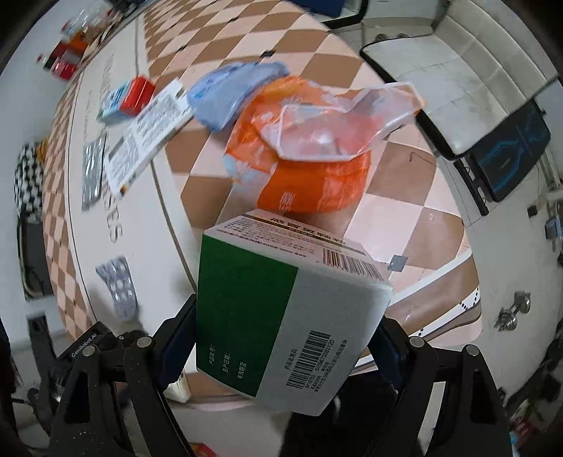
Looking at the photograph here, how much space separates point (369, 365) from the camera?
16.4 centimetres

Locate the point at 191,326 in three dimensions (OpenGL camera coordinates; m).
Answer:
(-0.040, -0.039, -0.086)

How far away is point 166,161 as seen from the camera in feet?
0.640

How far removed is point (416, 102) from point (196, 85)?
18.8 cm

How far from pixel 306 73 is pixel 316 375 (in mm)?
235

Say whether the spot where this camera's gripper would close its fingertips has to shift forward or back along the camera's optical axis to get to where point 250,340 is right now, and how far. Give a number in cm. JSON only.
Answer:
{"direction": "back", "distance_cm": 5.0}

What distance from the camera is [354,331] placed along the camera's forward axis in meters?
0.070

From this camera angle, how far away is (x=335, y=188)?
0.459 ft

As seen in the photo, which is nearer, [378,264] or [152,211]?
[378,264]

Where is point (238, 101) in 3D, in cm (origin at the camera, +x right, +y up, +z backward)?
(-3.1, 9.6, -12.9)

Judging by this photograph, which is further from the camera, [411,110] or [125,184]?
[125,184]

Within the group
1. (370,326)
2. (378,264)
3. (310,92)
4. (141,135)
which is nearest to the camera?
(370,326)

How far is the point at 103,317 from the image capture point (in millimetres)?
229

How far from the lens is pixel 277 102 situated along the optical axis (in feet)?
0.416

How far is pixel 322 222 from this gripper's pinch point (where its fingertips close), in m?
0.068

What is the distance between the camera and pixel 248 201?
0.585 feet

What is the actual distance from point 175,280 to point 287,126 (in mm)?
171

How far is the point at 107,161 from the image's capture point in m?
0.208

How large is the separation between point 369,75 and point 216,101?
147 millimetres

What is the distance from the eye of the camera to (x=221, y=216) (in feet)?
0.600

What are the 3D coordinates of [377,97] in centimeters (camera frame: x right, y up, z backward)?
(6.1, 9.0, -10.8)

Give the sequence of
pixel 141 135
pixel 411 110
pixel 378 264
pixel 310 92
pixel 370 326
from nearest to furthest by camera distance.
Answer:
pixel 370 326
pixel 411 110
pixel 310 92
pixel 378 264
pixel 141 135

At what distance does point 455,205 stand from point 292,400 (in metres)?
0.191

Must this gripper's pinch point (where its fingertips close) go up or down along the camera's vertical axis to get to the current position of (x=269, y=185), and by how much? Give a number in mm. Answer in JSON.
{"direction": "up", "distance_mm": 73}

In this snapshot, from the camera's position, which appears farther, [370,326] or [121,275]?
[121,275]

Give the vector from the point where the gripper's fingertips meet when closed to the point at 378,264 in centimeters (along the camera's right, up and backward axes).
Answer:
(7.4, 1.6, -3.1)

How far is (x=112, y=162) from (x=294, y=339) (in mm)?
290
